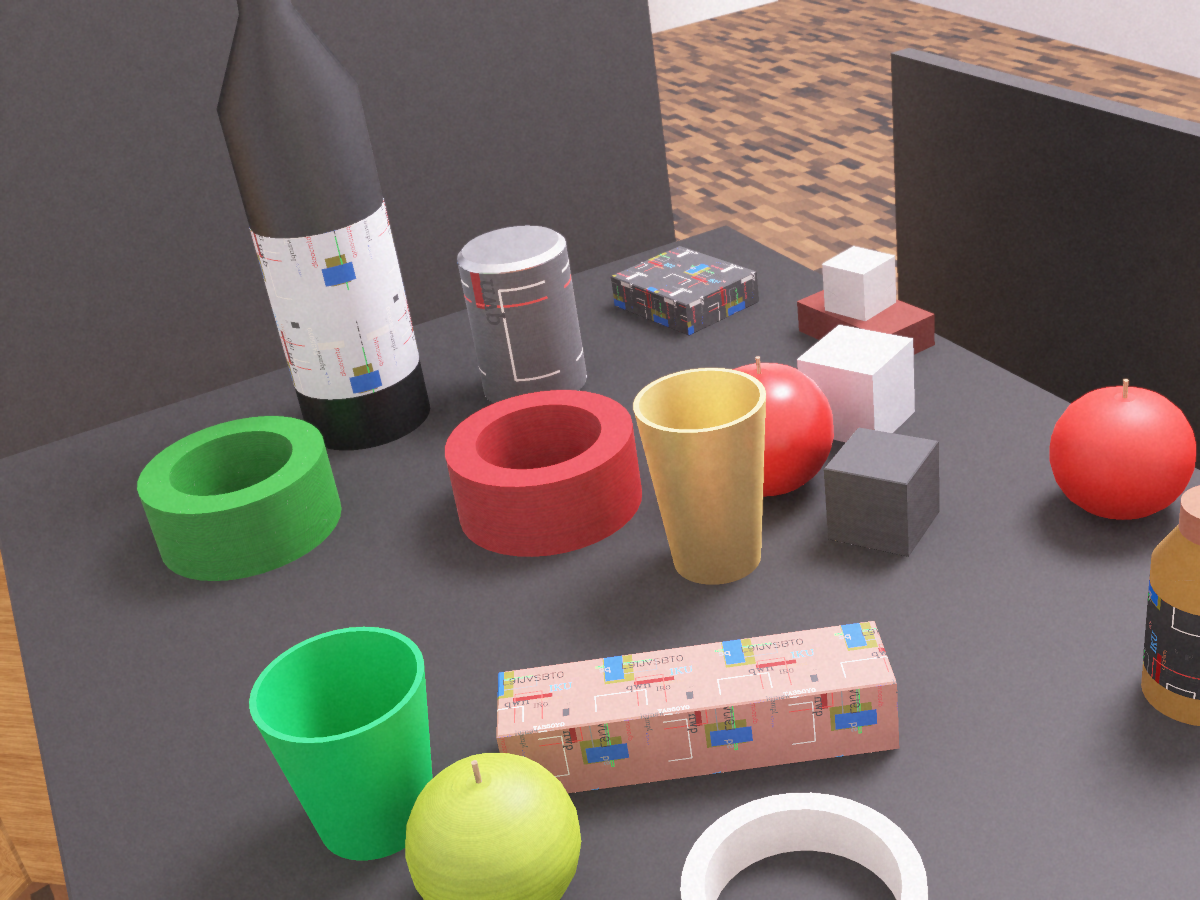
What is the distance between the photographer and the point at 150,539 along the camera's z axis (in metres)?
0.868

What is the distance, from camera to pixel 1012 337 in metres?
1.192

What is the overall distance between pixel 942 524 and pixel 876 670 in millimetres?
180

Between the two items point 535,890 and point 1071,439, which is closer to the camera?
point 535,890

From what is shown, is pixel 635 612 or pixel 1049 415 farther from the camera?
pixel 1049 415

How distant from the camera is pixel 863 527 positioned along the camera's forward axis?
748mm

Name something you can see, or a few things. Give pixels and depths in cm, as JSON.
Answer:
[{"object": "box", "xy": [685, 289], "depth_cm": 102.4}]

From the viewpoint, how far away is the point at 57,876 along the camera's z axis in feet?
6.219

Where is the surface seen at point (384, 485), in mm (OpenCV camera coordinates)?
(-139, 23, 886)

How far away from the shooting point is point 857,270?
3.055ft

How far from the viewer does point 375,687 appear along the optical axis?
62.7 centimetres

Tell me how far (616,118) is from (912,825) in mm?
816

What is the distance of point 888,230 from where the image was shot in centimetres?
350.7

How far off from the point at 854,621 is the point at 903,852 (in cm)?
17.9

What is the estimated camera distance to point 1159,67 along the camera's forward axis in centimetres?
434.2

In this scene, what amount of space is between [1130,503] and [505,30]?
0.690 meters

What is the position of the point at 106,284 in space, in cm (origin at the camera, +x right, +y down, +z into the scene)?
(-39.6, -13.3, 110.1)
